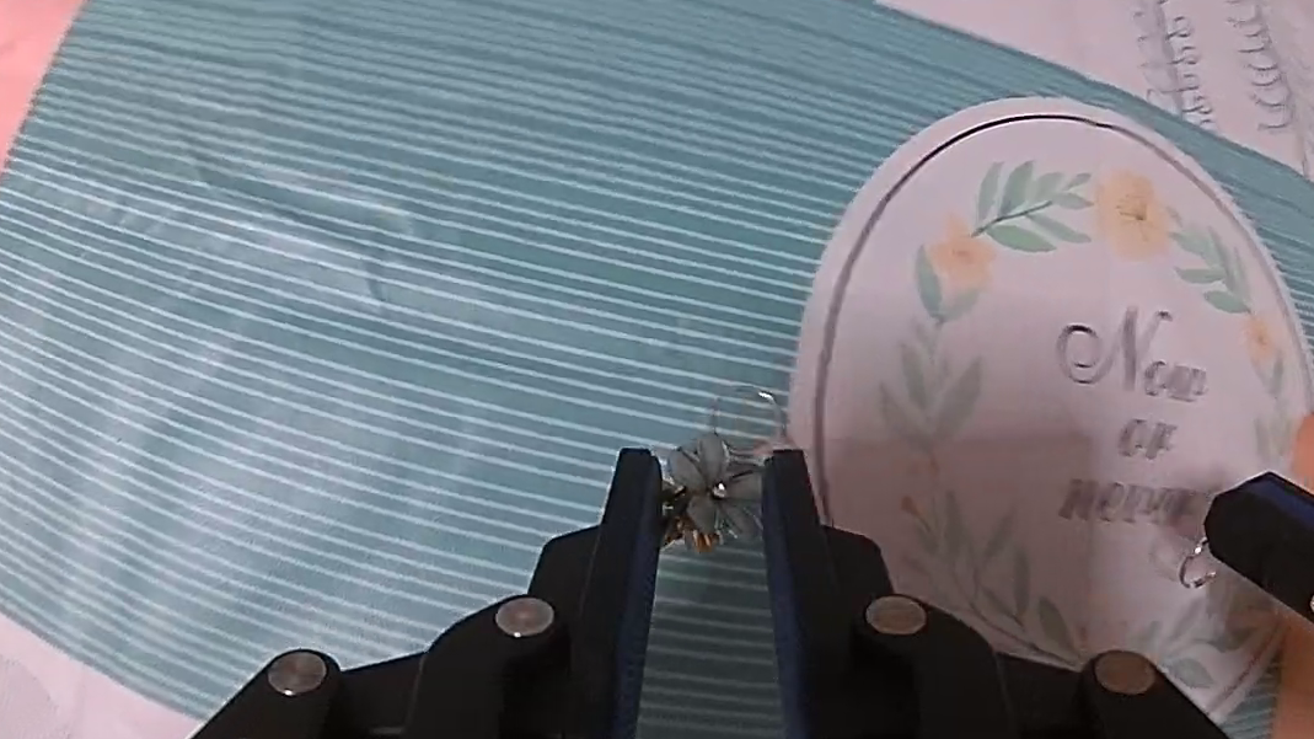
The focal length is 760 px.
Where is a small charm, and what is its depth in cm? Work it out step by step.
Position in the image: (709, 504)
Opposite edges: (708, 551), (716, 432)
Apparent size = √((716 - 708)² + (551 - 432)²) = 119 px
Real size ≈ 2.6 cm
Distance from the camera = focal length · real size / apparent size = 760 · 2.6 / 119 = 16.6 cm
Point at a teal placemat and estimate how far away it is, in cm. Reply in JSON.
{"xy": [375, 217], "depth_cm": 16.4}
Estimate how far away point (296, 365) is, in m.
0.149
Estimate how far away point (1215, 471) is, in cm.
18.8
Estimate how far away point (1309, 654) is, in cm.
16.2
